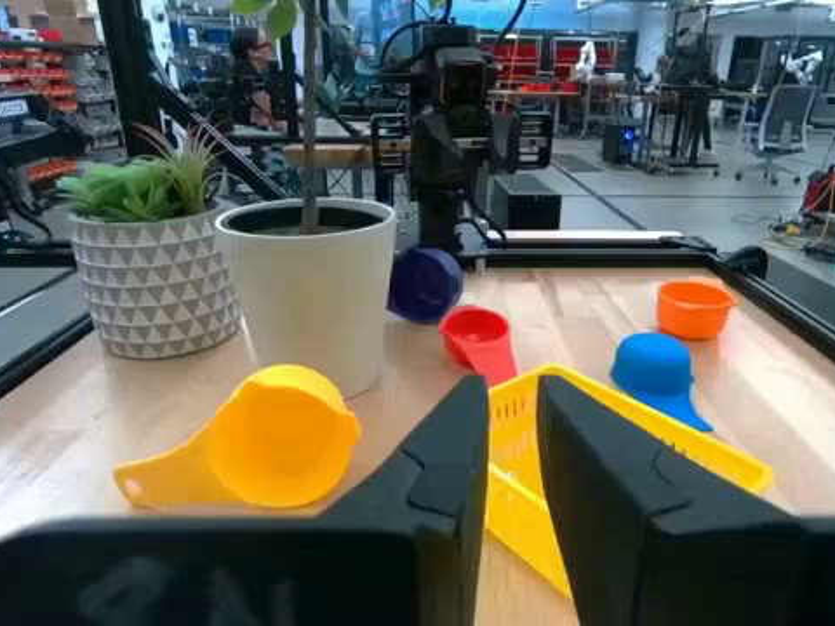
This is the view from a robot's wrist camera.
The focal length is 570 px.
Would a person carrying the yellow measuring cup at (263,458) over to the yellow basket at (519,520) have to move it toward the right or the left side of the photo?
right
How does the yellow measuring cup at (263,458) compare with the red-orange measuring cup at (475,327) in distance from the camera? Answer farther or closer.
closer
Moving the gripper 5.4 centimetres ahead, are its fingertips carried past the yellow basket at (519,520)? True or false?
false
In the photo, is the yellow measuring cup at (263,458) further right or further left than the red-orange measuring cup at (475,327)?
left
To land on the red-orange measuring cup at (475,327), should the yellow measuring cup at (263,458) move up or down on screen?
up
